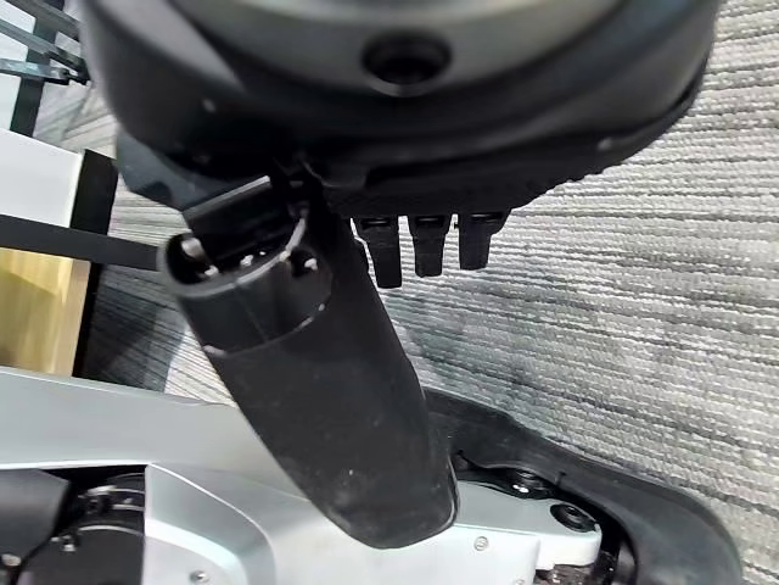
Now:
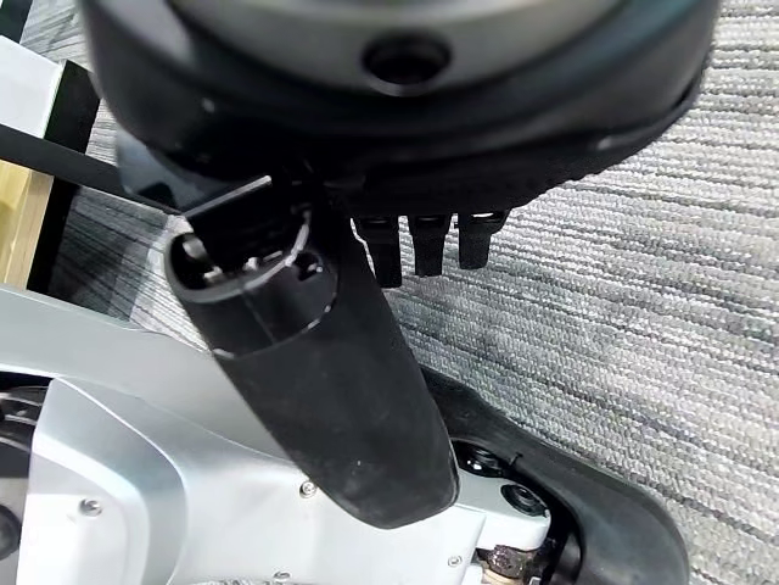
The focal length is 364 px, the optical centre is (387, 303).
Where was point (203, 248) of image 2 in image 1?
on the gripper
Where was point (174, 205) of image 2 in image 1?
on the gripper
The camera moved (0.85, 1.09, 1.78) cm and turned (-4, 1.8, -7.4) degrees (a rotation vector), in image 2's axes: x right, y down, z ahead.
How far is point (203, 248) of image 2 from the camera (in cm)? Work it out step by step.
Same point in image 1: it moves with the camera, so can't triangulate
Estimated depth ~ 6.6 cm
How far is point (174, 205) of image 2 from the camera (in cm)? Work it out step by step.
Same point in image 1: it moves with the camera, so can't triangulate
Estimated depth ~ 6.0 cm
